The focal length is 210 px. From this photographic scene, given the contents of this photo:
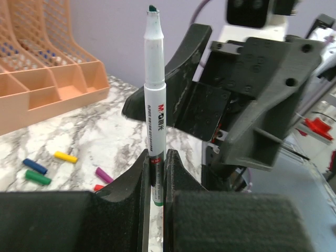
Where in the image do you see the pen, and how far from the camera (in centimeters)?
[156, 94], 9.0 centimeters

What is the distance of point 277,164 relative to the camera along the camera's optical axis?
0.782 m

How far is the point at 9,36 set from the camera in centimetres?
46.2

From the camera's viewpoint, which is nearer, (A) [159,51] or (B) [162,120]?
(A) [159,51]

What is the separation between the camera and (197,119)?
19.1 cm

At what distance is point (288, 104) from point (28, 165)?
0.402m

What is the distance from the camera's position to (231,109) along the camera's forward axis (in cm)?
19.1

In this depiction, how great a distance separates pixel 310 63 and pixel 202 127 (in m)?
0.093

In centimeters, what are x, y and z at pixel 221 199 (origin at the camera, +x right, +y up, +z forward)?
(0.9, -1.2, 3.4)

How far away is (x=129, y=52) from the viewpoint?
72.1 cm

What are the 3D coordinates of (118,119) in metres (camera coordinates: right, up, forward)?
(-0.143, 0.026, 0.569)

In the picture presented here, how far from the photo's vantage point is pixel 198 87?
0.195 meters

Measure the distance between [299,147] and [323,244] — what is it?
0.587m

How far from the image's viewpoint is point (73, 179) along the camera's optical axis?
0.381 m

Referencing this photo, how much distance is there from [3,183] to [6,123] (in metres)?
0.114

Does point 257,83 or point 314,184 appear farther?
point 314,184

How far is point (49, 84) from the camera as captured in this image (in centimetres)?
46.1

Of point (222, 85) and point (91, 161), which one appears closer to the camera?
point (222, 85)
